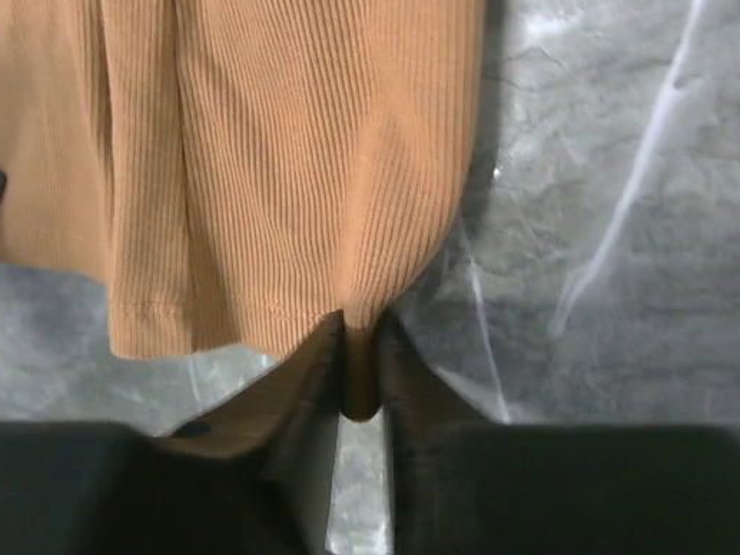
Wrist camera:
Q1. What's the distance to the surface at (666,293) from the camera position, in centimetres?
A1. 11.1 cm

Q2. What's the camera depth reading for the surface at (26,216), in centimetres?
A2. 20.0 cm

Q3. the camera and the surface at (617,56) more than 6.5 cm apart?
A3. yep

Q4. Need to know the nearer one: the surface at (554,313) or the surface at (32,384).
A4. the surface at (554,313)

